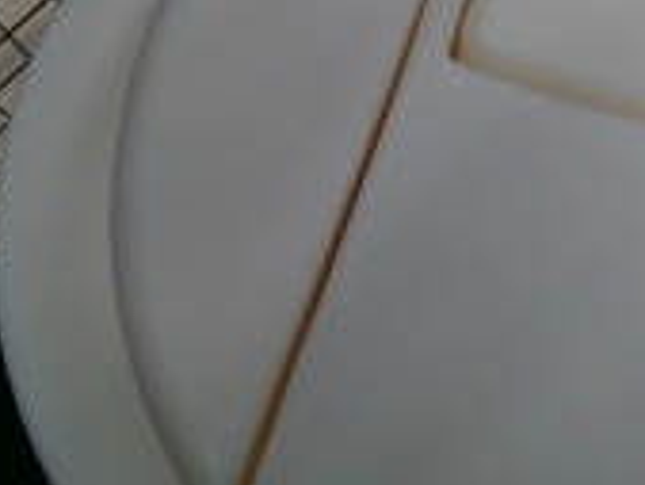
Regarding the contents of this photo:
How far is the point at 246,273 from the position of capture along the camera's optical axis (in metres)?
0.056

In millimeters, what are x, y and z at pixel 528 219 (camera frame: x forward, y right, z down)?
(54, 14, -2)

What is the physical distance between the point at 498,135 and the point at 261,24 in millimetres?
20

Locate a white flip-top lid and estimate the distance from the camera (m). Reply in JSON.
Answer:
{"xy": [540, 196], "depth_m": 0.054}

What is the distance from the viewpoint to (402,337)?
0.053m

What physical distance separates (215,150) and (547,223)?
0.077ft

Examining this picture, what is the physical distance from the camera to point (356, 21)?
0.060m

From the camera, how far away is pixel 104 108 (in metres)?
0.067

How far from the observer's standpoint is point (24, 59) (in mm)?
305

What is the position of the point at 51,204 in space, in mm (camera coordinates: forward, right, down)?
(66, -20, -3)

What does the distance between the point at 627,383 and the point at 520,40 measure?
0.081 feet

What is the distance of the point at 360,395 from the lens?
53mm

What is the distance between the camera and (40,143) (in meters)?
0.067

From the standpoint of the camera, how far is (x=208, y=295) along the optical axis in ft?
0.185
